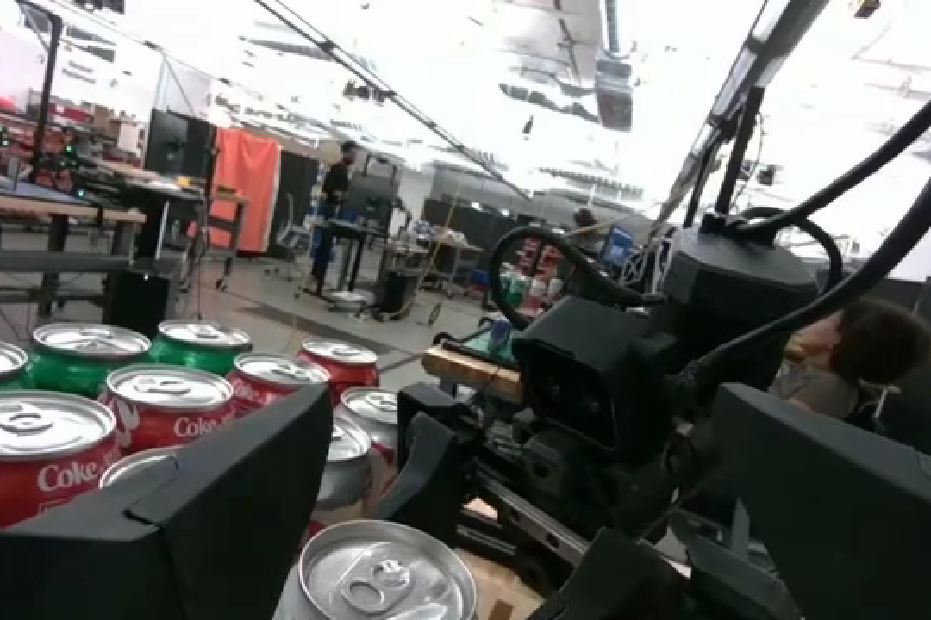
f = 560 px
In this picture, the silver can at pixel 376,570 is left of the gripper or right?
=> Left
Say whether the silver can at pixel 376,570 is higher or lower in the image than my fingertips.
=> Lower
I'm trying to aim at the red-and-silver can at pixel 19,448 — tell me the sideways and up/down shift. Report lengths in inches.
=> Left by 6.3in; down by 1.9in
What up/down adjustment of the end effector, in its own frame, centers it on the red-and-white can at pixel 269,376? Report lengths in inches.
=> Down by 3.2in
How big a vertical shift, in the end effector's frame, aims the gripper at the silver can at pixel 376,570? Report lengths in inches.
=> Down by 3.0in
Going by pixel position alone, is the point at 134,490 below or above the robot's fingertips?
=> Below
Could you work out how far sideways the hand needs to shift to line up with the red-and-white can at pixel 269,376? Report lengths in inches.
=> Left by 4.9in
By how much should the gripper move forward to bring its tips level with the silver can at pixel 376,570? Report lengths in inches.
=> Approximately 1.4in
